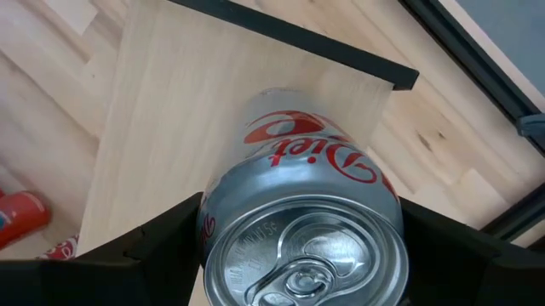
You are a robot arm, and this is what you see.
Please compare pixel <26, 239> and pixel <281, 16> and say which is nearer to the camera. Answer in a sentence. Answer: Pretty sure it's pixel <281, 16>.
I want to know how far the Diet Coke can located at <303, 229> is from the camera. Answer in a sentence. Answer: The depth is 7.6 cm.
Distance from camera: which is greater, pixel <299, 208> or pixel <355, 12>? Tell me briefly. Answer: Probably pixel <355, 12>.
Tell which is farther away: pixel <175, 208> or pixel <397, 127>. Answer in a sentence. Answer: Pixel <397, 127> is farther.
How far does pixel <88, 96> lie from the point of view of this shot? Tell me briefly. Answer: Approximately 36.8 cm.
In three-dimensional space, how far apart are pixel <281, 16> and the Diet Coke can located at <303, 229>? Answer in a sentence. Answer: They're about 30.8 cm apart.
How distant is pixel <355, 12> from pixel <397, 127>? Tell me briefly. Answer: Around 14.3 cm, point to point.
